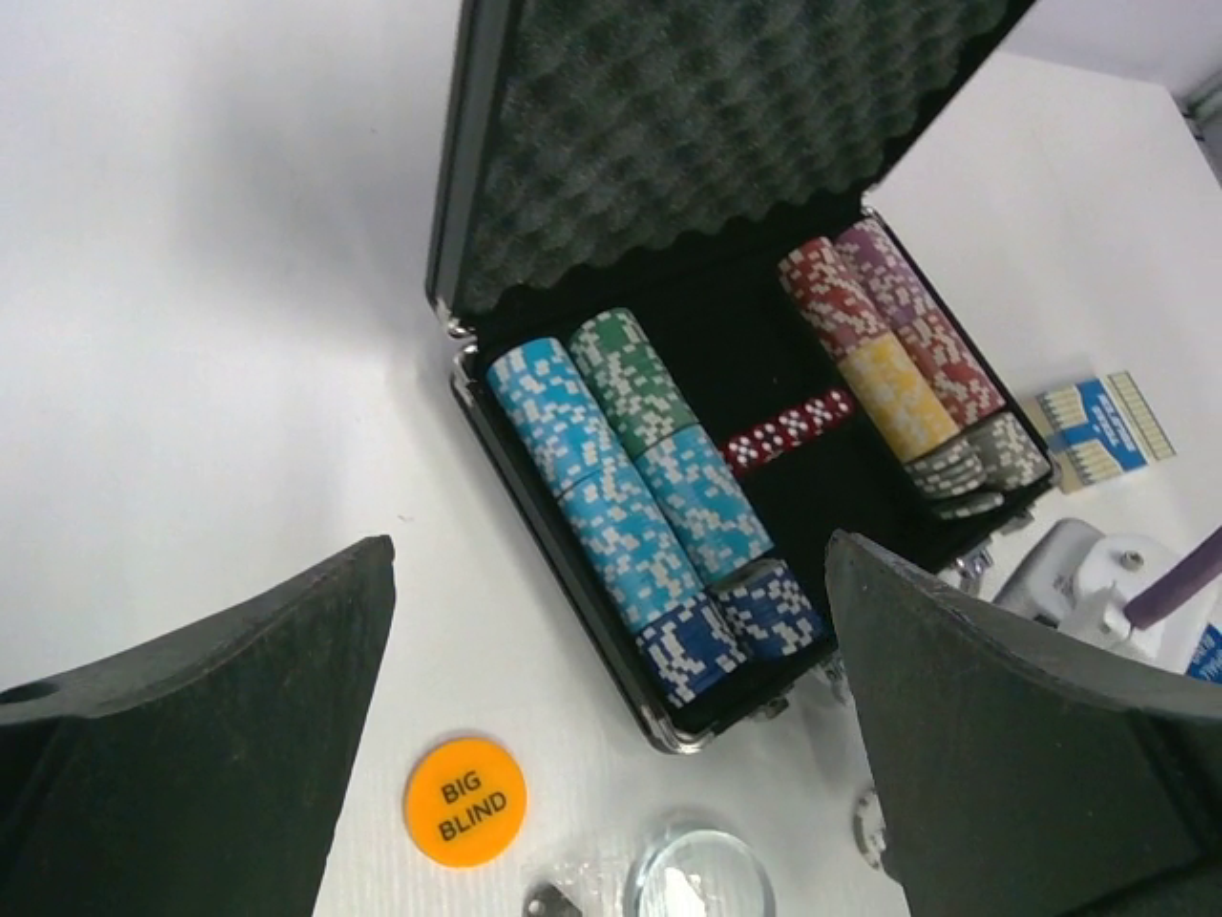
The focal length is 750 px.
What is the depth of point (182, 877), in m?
0.078
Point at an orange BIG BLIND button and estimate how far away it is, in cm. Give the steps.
Position in the image: (464, 801)
Endpoints: (405, 802), (526, 802)
Size in the image = 526 − 405 = 121 px
Actual size ≈ 4.9 cm
Depth = focal length × actual size / size in the image = 750 × 4.9 / 121 = 30.4 cm
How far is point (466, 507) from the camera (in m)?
0.351
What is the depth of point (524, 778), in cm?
31.4
